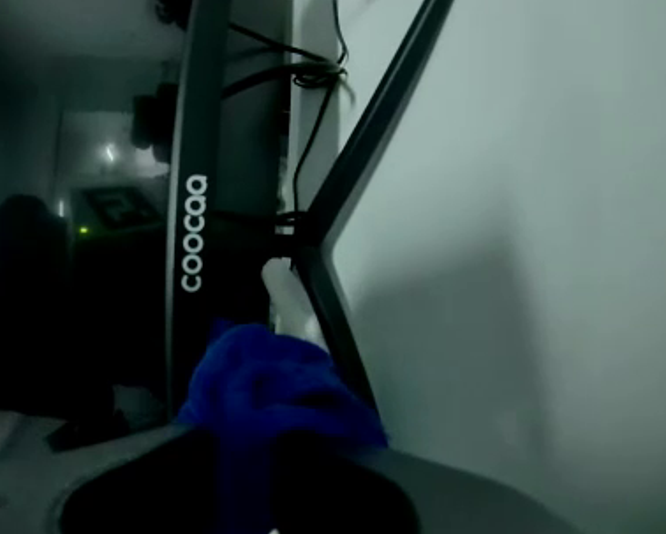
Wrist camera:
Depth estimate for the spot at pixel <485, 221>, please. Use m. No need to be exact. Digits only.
0.11

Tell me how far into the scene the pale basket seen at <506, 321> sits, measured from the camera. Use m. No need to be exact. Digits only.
No pale basket visible

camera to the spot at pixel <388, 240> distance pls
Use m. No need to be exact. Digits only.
0.15

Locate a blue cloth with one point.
<275, 388>

